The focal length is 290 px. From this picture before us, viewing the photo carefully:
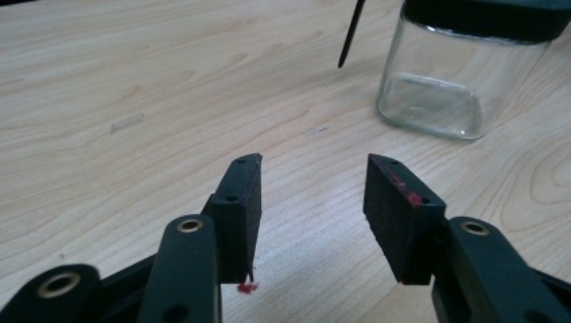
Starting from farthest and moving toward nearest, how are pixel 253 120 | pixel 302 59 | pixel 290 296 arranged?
pixel 302 59, pixel 253 120, pixel 290 296

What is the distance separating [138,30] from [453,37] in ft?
0.91

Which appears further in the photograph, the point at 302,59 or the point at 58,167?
the point at 302,59

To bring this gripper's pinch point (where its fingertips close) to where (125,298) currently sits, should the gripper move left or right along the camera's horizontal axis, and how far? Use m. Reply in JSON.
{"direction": "left", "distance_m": 0.044}

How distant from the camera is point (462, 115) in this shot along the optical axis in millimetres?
169

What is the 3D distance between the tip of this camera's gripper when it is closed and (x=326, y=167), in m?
0.06

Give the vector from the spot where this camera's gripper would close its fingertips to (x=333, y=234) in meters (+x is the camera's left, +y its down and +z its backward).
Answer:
(-0.013, 0.029, -0.028)

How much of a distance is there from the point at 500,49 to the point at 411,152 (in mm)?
68

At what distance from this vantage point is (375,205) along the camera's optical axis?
3.85 inches

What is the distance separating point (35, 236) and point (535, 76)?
35.8 centimetres

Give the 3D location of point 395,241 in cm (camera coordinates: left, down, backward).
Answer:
(-3.1, 2.3, -8.3)

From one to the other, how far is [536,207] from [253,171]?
0.513ft

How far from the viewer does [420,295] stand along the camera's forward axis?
122 millimetres

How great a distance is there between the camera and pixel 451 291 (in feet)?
0.22

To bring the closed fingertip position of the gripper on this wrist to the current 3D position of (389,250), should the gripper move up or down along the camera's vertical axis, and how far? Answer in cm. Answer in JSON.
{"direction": "down", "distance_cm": 2.0}

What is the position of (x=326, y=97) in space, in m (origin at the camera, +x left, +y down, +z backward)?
(-0.031, -0.047, -0.215)

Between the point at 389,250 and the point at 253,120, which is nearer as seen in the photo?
the point at 389,250

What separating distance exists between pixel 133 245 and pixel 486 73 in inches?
7.71

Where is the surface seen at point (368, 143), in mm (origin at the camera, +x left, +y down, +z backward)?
(-53, -11, -183)

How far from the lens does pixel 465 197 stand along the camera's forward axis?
0.16 meters

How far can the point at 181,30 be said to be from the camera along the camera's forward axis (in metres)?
0.29

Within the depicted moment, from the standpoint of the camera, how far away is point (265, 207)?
0.15 metres

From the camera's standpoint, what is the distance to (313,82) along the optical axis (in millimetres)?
228

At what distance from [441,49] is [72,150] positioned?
21.9 cm

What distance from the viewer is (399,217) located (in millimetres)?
80

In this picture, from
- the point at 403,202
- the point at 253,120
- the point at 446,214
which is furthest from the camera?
the point at 253,120

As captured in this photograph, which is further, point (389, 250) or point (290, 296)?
point (290, 296)
